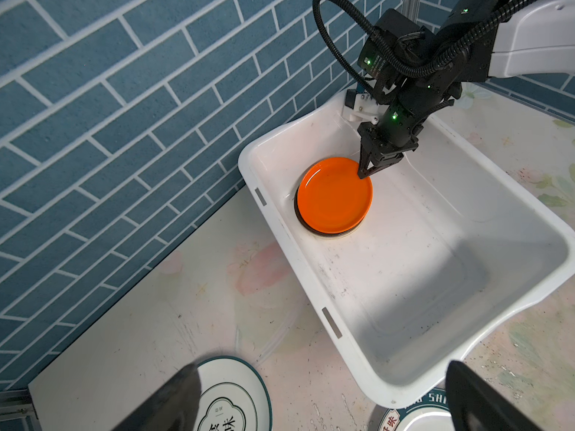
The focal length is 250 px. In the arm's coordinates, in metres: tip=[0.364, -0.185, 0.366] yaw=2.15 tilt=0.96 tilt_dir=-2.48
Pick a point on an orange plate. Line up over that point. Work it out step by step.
Orange plate: pixel (334, 198)
Going straight down, the gripper lands at: (345, 372)
Offset right in the picture ≈ -0.006 m
Offset up in the picture ≈ 0.293 m
Picture right, in the arm's axes = (cos(yaw), sin(yaw)) = (cos(2.15), sin(2.15)) = (-0.547, 0.837)
Picture up, in the arm's axes = (-sin(yaw), cos(yaw)) = (-0.837, -0.547)
Move = offset right × picture right + offset up × picture up = -0.006 × (-0.547, 0.837) + 0.293 × (-0.837, -0.547) = (-0.242, -0.165) m
New position = tip + move = (0.364, -0.185) + (-0.242, -0.165) = (0.122, -0.350) m
Distance to move = √((-0.242)² + (-0.165)²) = 0.293 m
Lined up before the move (within 0.02 m)? 0.293 ≥ 0.02, so no
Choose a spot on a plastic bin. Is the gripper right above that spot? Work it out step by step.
Plastic bin: pixel (458, 250)
Going straight down, the gripper lands at: (345, 372)
Offset right in the picture ≈ 0.216 m
Offset up in the picture ≈ 0.181 m
Picture right, in the arm's axes = (cos(yaw), sin(yaw)) = (cos(2.15), sin(2.15)) = (-0.547, 0.837)
Picture up, in the arm's axes = (-sin(yaw), cos(yaw)) = (-0.837, -0.547)
Move = offset right × picture right + offset up × picture up = 0.216 × (-0.547, 0.837) + 0.181 × (-0.837, -0.547) = (-0.270, 0.082) m
New position = tip + move = (0.364, -0.185) + (-0.270, 0.082) = (0.094, -0.103) m
Distance to move = √((-0.270)² + 0.082²) = 0.282 m
Lined up (within 0.02 m)? 0.282 ≥ 0.02, so no
